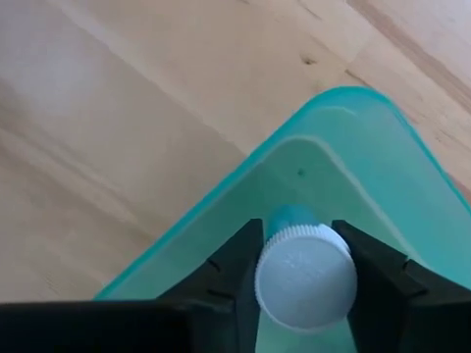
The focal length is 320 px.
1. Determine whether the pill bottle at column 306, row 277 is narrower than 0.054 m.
yes
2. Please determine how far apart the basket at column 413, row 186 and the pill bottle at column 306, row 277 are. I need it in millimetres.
approx. 109 mm
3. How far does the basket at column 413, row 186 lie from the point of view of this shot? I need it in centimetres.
approx. 16.4 cm
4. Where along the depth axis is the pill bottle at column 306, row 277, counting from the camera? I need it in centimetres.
approx. 7.9 cm
